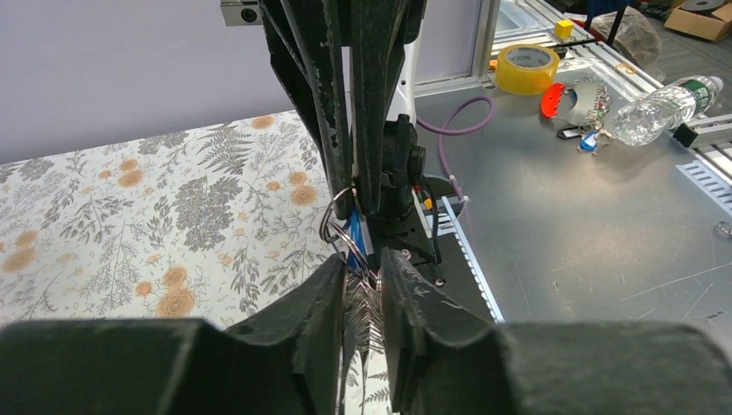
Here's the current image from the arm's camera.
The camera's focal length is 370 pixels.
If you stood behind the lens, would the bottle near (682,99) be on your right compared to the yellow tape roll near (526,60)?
yes
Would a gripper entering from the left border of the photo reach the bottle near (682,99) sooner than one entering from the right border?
no
